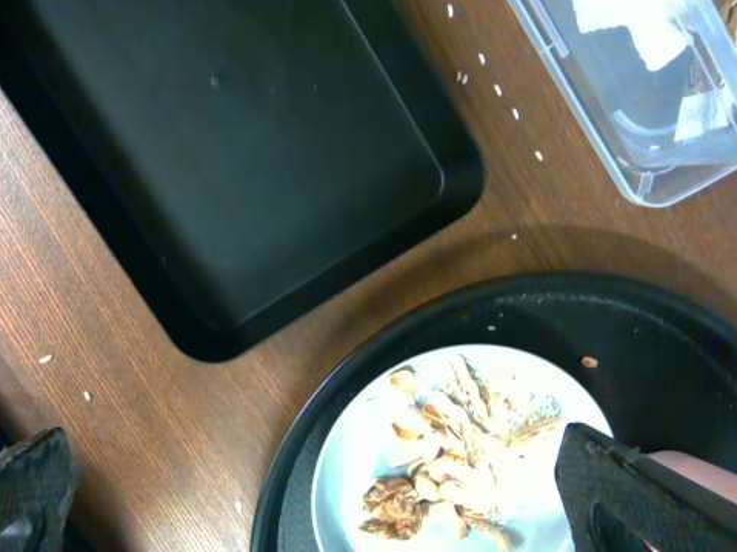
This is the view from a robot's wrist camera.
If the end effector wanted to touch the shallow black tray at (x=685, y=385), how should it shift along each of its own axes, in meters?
0.234 meters right, then 0.129 meters down, then 0.183 meters forward

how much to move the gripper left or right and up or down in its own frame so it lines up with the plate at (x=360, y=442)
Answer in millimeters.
25 millimeters right, then 149 millimeters down

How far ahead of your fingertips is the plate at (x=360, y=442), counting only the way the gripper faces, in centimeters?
15.5 centimeters

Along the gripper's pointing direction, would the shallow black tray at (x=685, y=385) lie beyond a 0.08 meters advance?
Yes

